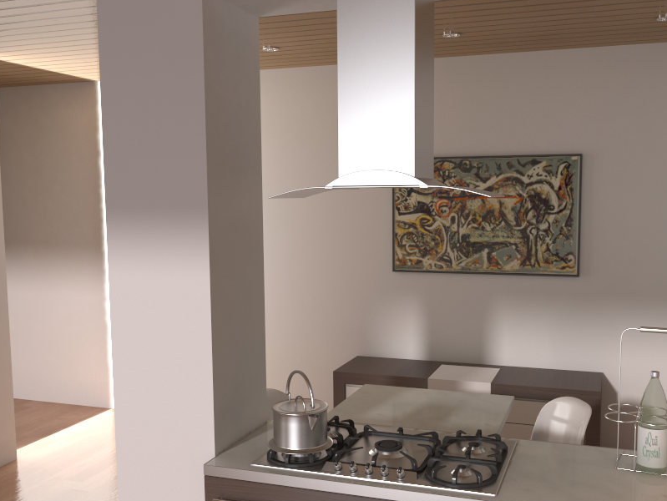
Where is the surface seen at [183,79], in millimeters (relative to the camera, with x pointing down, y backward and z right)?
(-551, -2424, -485)

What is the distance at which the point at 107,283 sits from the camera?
6.17 m

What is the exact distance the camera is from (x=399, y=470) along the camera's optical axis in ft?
7.33

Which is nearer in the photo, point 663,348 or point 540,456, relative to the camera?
point 540,456

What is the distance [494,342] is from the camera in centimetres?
507

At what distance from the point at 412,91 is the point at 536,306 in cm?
306

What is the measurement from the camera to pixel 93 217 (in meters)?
6.17

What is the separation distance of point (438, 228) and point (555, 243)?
0.79 m

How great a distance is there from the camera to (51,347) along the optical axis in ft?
21.1

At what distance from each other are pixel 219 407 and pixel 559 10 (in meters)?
2.64

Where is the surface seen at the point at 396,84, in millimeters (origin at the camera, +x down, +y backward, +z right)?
(-501, -2251, 190)

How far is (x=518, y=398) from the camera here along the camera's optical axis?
4.52 meters

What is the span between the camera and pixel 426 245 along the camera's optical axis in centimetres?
517

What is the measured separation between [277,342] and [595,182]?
2.58 meters

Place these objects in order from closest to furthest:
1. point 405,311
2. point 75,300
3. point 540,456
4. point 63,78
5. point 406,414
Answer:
point 540,456 → point 406,414 → point 405,311 → point 63,78 → point 75,300

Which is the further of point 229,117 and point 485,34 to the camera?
point 485,34

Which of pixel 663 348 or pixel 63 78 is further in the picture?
pixel 63 78

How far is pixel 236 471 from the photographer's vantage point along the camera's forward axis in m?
2.38

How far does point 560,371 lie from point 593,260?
0.76 m

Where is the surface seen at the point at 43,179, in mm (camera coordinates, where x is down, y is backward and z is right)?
(-591, -6319, -2433)

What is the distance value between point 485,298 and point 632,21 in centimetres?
198

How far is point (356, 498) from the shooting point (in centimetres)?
224

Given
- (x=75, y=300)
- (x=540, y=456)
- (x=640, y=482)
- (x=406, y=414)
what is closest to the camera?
(x=640, y=482)
